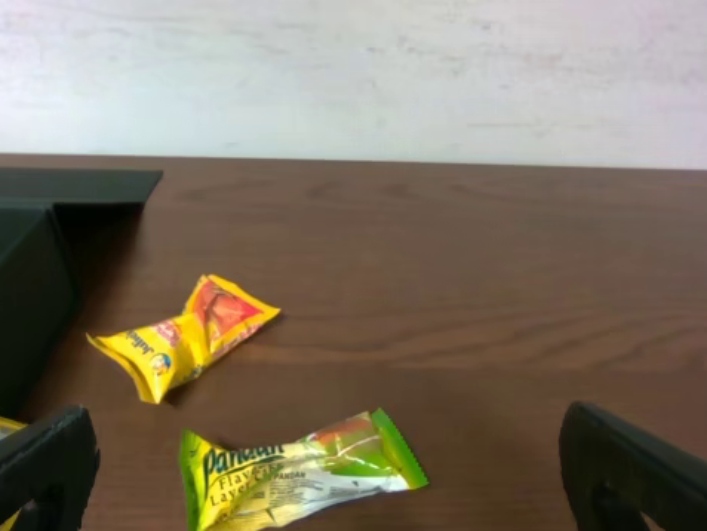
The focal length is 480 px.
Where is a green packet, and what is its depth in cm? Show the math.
Location: (260, 487)
Edge pixels: (183, 484), (415, 460)
Span in pixels = √((415 − 183)² + (484 − 460)²) = 233 px
Actual span ≈ 11.6 cm
Depth = focal length × actual span / span in pixels = 480 × 11.6 / 233 = 23.9 cm
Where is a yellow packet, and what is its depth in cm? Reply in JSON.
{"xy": [0, 423], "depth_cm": 25.0}
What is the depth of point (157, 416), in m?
0.29
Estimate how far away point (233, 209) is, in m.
0.49
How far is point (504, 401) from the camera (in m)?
0.30
